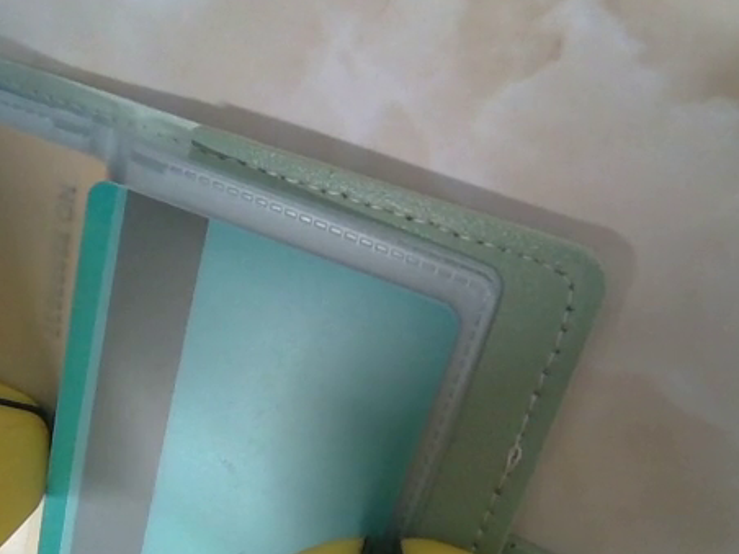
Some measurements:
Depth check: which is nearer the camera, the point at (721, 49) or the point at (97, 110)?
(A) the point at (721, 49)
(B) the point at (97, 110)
A
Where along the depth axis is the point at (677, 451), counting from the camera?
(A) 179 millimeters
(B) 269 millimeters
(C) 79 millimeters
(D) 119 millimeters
C
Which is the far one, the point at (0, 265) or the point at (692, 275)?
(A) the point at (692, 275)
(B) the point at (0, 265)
B
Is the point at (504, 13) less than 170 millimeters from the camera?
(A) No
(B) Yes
B
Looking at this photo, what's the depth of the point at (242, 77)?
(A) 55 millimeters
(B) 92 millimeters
B
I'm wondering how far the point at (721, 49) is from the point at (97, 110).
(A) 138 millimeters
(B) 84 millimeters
B
